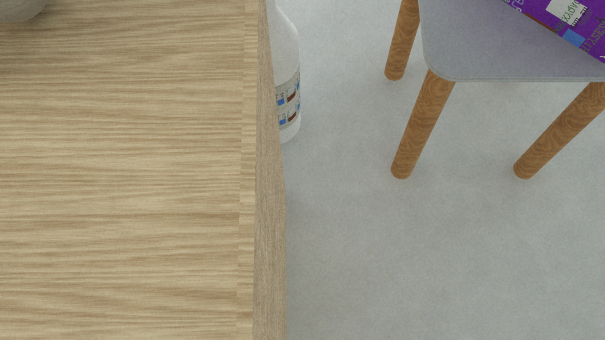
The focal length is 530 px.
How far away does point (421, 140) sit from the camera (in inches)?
23.50

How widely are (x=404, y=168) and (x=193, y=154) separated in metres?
0.461

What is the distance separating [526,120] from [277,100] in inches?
14.30

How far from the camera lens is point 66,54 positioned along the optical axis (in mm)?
271

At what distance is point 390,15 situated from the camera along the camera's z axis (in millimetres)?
811

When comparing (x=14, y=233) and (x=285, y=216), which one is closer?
(x=14, y=233)

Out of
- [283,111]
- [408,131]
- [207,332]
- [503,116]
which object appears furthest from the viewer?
[503,116]

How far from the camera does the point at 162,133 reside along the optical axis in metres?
0.254

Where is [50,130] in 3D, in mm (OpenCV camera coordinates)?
(-122, -19, 255)

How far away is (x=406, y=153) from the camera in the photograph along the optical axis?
0.634 m

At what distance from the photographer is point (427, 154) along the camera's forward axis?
28.38 inches

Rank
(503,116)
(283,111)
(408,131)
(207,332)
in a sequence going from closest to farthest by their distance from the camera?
(207,332)
(408,131)
(283,111)
(503,116)

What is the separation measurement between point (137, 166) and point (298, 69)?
0.386 metres

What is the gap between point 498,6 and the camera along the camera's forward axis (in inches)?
19.55

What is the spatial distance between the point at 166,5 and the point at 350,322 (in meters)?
0.466

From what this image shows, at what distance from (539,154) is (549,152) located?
0.015 metres

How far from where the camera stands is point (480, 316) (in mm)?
639

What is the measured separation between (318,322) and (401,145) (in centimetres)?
23.6

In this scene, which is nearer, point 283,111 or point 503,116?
point 283,111

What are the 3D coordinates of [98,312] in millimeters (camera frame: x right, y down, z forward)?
(-86, 60, 222)

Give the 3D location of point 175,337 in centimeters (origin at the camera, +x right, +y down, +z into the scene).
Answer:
(-5.3, 6.9, 21.8)

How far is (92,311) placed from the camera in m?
0.222
